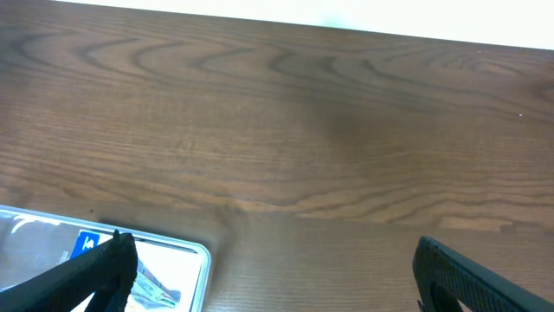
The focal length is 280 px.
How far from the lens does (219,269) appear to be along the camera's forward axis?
1.311ft

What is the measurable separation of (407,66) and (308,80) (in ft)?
0.610

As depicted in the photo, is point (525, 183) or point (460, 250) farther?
point (525, 183)

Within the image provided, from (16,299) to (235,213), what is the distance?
371 mm

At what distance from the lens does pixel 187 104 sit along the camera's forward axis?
1.532ft

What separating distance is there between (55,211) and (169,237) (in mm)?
174

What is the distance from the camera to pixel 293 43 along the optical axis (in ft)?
1.673

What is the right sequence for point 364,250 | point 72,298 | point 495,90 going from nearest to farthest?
point 72,298 → point 364,250 → point 495,90

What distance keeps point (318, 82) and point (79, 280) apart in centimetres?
46.7

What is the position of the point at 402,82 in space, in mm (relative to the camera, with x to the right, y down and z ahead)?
(229, -128, 499)

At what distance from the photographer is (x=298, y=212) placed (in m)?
0.427

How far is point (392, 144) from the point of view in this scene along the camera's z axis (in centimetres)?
46.5

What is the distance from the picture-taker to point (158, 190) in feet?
1.396

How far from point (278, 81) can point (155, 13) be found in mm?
264

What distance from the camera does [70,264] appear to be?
69 mm

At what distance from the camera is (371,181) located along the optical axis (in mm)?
446

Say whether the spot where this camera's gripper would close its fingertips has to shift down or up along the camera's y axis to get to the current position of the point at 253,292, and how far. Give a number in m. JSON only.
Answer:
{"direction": "down", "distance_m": 0.158}

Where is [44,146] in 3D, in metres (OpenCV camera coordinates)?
(-0.360, -0.012, 0.435)

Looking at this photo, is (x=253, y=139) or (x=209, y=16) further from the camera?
(x=209, y=16)

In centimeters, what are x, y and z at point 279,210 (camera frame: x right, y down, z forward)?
(0.7, 8.4, 42.7)

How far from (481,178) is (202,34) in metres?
0.539

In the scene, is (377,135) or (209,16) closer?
(377,135)

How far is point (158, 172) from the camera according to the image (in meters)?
0.433

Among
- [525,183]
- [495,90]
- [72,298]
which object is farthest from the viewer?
[495,90]

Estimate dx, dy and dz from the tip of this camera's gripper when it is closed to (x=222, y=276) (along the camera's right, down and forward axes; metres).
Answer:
(-0.073, 0.137, 0.302)

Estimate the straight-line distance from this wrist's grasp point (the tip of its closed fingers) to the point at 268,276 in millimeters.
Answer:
335

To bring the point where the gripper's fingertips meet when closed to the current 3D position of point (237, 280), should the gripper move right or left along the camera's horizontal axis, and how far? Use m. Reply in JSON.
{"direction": "left", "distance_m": 0.052}
